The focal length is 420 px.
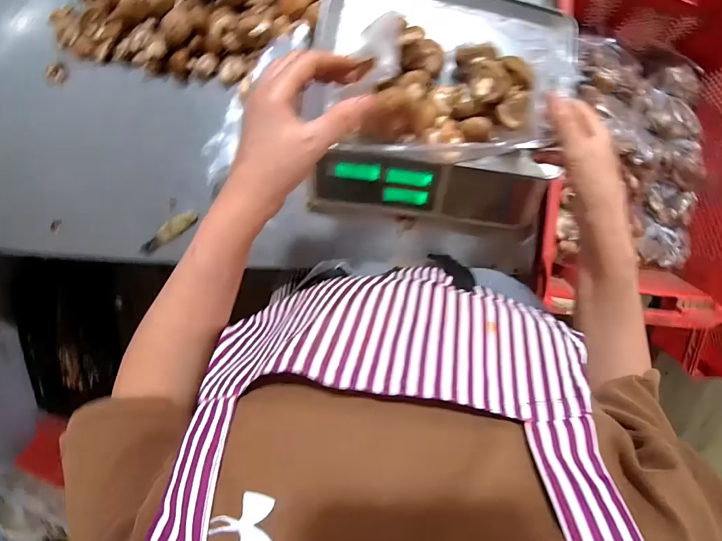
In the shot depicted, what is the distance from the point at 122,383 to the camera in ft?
1.081

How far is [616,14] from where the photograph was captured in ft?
1.958

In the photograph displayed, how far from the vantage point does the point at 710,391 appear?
5.173 feet

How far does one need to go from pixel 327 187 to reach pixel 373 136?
17.0 cm

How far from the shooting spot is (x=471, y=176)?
0.512 metres

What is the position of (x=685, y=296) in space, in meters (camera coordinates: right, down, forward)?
(0.528, 0.050, 0.533)

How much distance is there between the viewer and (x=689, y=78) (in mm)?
609

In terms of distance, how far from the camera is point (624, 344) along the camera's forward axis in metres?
0.334

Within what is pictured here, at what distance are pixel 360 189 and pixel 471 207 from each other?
15.7cm

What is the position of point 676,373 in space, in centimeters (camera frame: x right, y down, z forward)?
(148.8, 52.5, 153.3)

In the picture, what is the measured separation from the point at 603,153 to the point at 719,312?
46.3 centimetres

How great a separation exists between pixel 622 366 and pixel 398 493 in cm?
27.5

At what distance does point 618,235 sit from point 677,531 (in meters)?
0.260

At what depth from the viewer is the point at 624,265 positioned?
0.322 m

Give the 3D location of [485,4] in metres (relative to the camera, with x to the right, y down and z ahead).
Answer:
(0.150, -0.342, 0.437)

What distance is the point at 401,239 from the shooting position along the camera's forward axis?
62.8 centimetres

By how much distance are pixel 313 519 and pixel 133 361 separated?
0.232 metres

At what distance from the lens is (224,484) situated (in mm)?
199
